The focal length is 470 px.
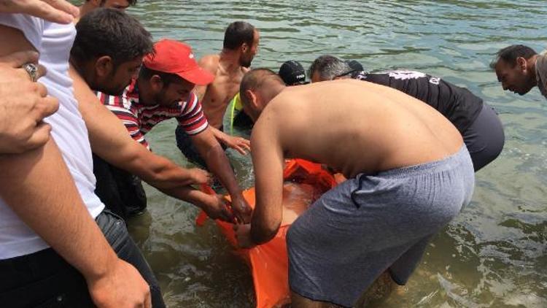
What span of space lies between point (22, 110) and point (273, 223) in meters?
1.51

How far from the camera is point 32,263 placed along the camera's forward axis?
1285 mm

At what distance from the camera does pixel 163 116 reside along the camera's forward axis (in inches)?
130

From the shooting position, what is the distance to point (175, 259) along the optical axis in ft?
11.3

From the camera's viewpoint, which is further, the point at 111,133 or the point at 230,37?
the point at 230,37

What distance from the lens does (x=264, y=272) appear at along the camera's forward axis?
2686 mm

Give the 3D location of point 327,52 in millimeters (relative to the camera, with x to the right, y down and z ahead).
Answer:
(999, -1870, 8727)

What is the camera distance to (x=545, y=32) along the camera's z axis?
10852mm

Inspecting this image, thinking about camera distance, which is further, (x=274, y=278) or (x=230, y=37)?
(x=230, y=37)

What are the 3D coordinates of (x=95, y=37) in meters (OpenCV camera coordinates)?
(-0.83, -0.54, 2.21)

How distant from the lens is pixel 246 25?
486 centimetres

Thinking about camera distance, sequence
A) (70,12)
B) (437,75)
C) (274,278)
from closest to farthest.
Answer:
(70,12), (274,278), (437,75)

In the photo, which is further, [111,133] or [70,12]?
[111,133]

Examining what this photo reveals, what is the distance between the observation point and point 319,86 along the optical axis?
94.5 inches

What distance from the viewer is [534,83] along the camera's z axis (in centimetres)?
433

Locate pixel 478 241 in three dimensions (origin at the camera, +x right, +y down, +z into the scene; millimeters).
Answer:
(1654, 708, 3824)

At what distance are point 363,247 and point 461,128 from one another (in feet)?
5.15

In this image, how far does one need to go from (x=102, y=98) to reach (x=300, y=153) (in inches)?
45.5

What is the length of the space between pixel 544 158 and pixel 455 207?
3.68 metres

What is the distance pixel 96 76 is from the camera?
2289 mm

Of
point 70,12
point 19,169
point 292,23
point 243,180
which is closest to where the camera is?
point 19,169

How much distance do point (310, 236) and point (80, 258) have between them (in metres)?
1.34

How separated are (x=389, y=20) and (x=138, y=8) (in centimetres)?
615
